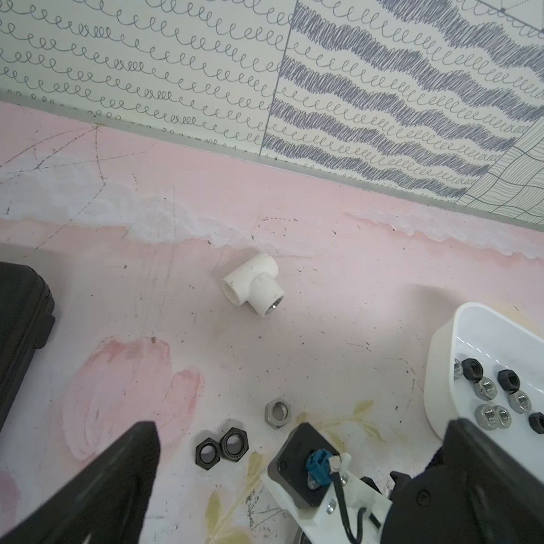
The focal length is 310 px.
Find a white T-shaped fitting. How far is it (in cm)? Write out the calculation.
Pixel: (251, 286)
Opposite edges: (234, 304), (278, 272)
Span in pixels = sqrt((278 - 234)^2 + (304 - 272)^2) = 54 px
Actual span ≈ 5.9 cm
Depth = focal length * actual span / span in pixels = 310 * 5.9 / 54 = 33.9 cm
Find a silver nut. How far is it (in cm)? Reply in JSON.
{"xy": [278, 410], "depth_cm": 30.1}
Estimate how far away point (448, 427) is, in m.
0.097
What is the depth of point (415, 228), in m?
0.517
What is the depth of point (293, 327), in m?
0.353
